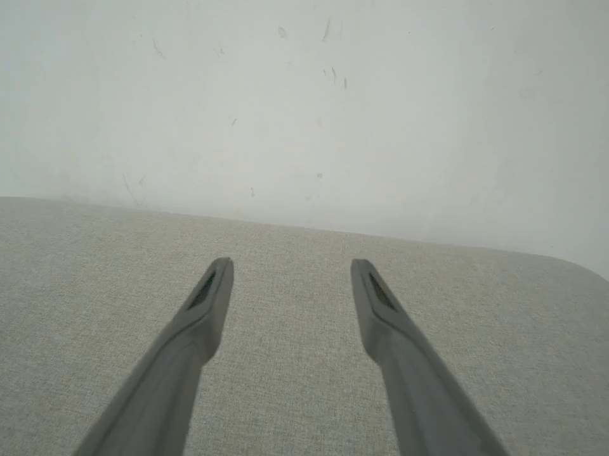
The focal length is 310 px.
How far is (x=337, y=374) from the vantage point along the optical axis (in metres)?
0.26

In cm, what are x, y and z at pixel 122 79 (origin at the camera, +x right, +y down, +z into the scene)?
(-30.4, -24.8, 50.1)

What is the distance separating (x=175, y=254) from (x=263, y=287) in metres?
0.12

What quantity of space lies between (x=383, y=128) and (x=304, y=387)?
40.4cm

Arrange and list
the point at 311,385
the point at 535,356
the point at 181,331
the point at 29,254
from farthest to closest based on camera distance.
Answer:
the point at 29,254
the point at 535,356
the point at 311,385
the point at 181,331

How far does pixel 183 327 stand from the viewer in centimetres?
7.7

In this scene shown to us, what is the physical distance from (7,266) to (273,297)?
1.009ft

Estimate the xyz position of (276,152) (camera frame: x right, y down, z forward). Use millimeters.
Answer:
(-49, -133, 547)

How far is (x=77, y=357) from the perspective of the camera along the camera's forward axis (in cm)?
24.5

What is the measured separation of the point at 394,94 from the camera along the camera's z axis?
0.47 metres

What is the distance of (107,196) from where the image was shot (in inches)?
25.56

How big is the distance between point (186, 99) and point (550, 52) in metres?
0.54

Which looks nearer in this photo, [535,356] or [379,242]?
[535,356]

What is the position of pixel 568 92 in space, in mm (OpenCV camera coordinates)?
(375, -193, 441)

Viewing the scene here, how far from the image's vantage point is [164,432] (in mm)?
59

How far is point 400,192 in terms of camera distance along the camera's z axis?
56.1cm

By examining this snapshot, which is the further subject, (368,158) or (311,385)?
(368,158)

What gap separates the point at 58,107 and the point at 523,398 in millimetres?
786

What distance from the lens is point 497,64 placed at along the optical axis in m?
0.43

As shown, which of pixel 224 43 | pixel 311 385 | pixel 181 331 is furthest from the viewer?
pixel 224 43

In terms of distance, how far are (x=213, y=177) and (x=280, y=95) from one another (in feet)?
0.67

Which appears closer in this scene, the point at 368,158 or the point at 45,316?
the point at 45,316

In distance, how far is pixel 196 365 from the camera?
7.4cm
